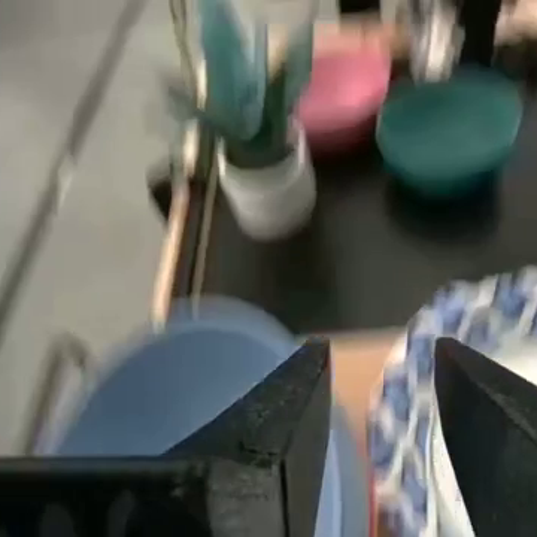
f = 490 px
Now find how far the green bowl located at <446, 132> is from the white plant pot located at <270, 193>. Answer in mm. 220
Judging by the image, how wide do you think the green bowl located at <446, 132> is? Answer in mm. 150
Identify the one closer to the camera: the pink bowl located at <343, 96> or the white plant pot. white plant pot
What's the camera depth reading for the green bowl located at <446, 132>? Answer in mm. 563
